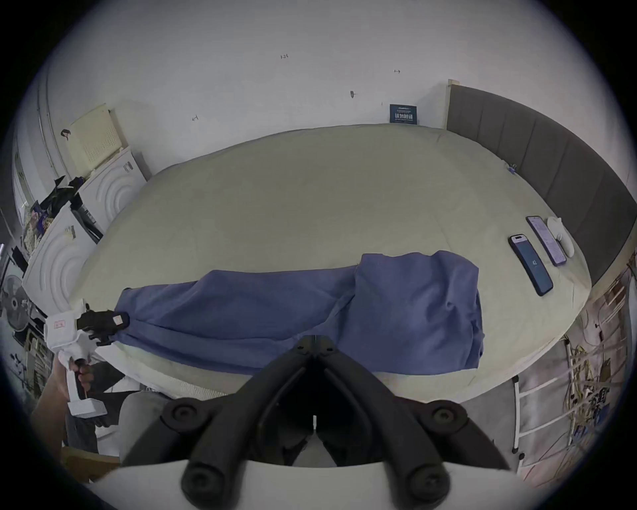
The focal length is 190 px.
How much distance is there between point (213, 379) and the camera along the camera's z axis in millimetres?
195

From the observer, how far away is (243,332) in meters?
0.226

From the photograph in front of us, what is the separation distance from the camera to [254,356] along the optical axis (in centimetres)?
20.5

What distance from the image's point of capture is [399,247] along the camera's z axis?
11.73 inches

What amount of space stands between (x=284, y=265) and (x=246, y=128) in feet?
3.523

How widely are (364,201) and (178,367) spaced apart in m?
0.465

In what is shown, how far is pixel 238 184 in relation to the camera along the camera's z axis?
0.529 meters

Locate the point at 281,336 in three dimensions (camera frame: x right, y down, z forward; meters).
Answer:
(-0.047, 0.103, 0.221)

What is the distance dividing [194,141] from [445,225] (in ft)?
4.745

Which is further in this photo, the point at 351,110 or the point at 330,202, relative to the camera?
the point at 351,110

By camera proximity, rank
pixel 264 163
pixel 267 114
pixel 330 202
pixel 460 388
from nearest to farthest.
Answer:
pixel 460 388, pixel 330 202, pixel 264 163, pixel 267 114

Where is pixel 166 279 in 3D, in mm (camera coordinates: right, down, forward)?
(-326, 52, 317)

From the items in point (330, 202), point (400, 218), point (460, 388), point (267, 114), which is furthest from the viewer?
point (267, 114)

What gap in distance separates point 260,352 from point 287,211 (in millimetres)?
286

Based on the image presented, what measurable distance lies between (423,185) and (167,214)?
792 millimetres

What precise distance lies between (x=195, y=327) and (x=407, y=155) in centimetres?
70.6

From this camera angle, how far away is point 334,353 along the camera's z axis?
83mm

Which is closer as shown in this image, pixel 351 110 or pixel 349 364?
pixel 349 364

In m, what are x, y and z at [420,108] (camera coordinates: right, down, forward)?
(0.619, -0.890, 0.800)

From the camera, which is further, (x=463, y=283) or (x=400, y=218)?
(x=400, y=218)

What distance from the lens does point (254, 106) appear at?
0.827m

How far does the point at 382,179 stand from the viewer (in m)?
0.437

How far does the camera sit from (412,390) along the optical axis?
168 millimetres
